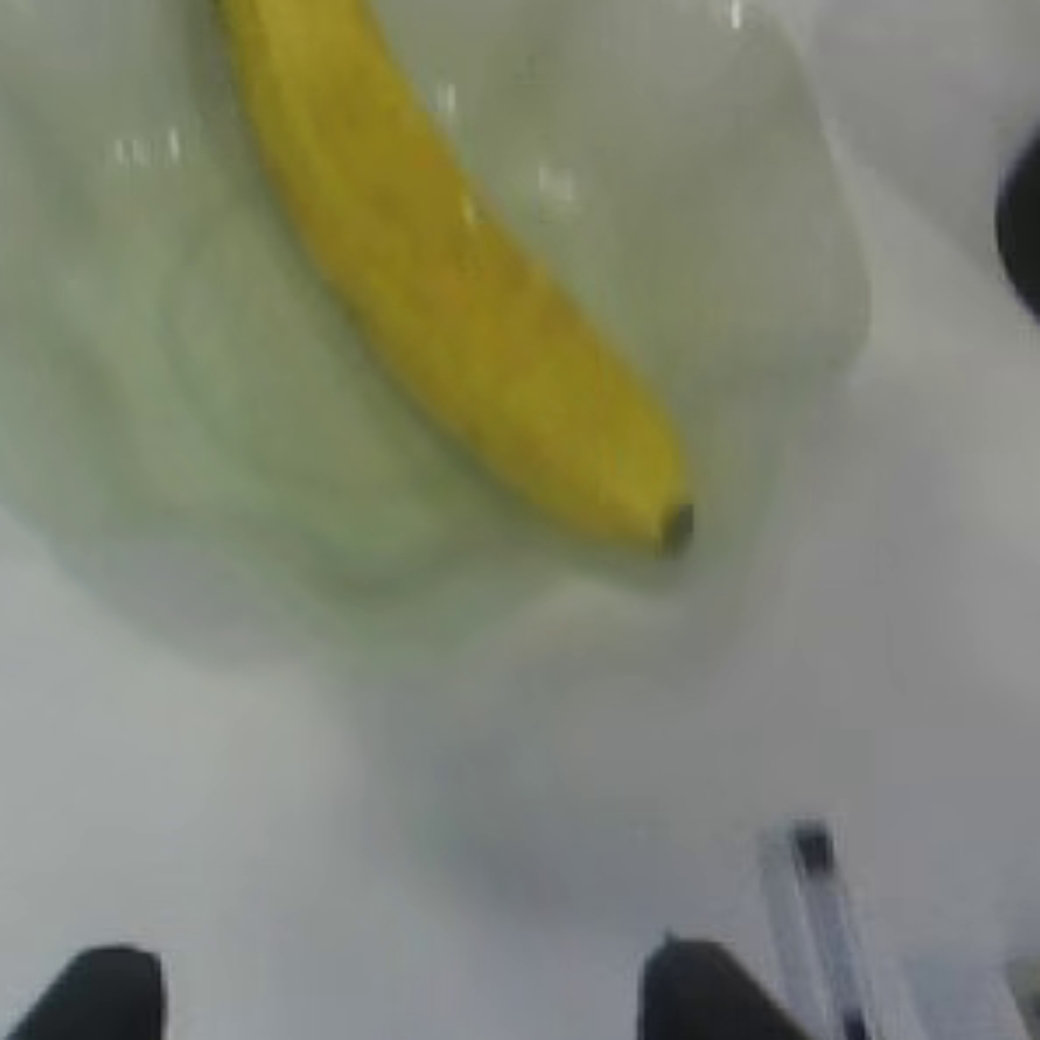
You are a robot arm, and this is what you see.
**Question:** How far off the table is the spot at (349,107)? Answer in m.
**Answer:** 0.031

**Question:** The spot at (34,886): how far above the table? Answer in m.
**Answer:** 0.000

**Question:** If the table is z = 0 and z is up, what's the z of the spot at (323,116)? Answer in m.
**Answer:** 0.030

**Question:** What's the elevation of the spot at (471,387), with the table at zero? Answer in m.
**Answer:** 0.033

